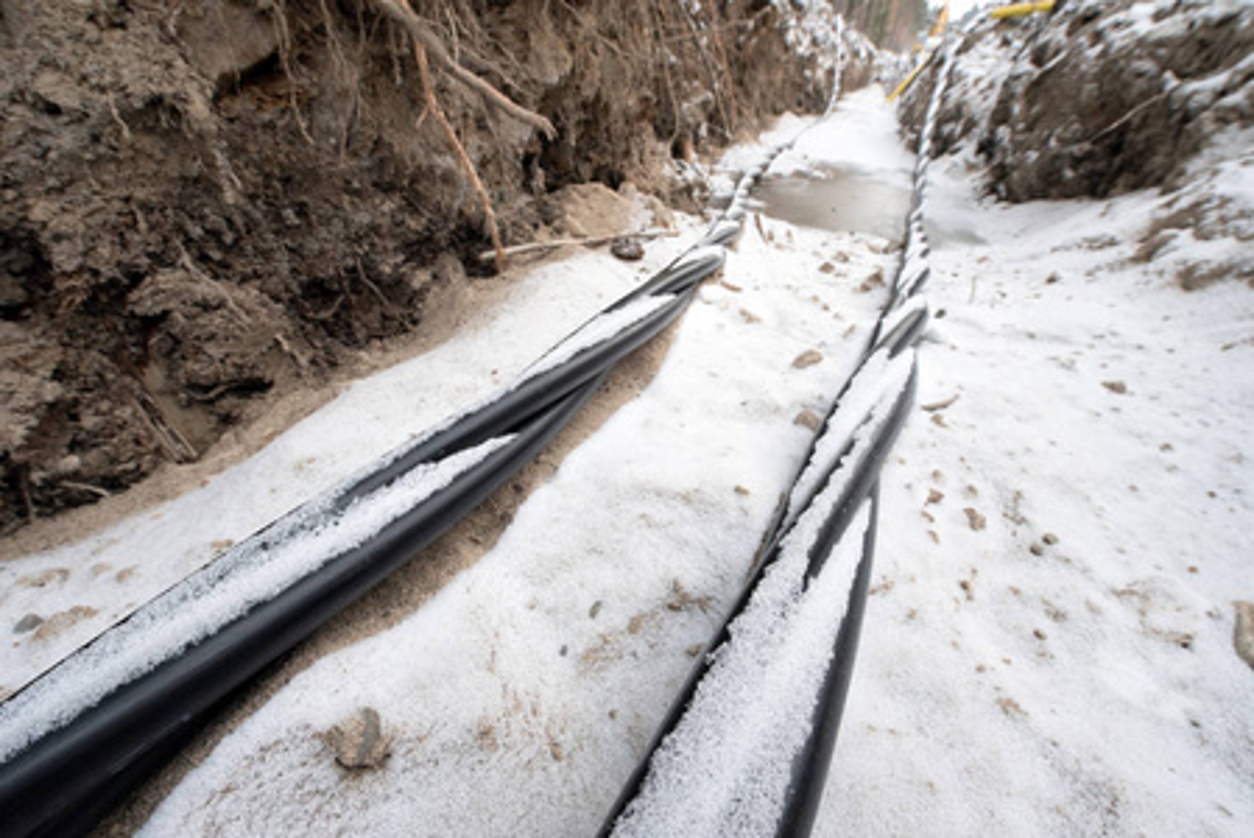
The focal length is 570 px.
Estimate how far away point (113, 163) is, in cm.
58.7
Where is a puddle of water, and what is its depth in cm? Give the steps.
Location: (836, 202)
Endpoints: (755, 191), (909, 210)
Apparent size = sqrt((909 - 755)^2 + (210 - 191)^2) = 155 px
True size ≈ 46.5 cm
Depth = focal length * true size / apparent size = 570 * 46.5 / 155 = 171.0 cm
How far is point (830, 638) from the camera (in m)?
0.394
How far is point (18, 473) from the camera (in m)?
0.559
